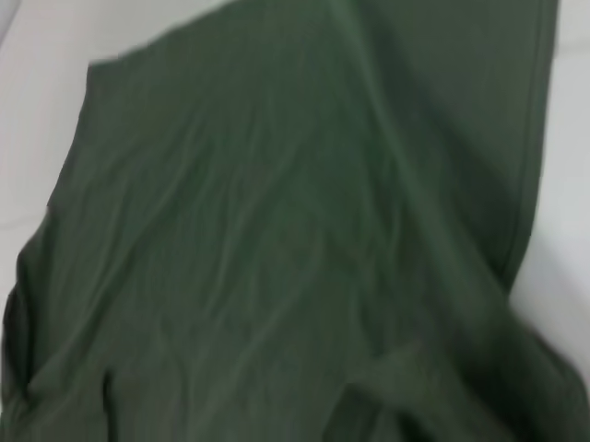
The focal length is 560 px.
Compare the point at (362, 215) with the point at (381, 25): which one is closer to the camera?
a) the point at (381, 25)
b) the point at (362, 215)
b)
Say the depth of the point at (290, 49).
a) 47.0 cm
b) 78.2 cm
a)
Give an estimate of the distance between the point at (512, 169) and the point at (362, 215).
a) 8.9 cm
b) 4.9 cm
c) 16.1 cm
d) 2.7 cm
a)
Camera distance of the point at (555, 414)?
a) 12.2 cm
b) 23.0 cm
b)
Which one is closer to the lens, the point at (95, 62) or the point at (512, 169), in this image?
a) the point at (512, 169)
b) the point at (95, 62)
a)
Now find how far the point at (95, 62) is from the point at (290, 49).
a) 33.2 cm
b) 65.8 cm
a)
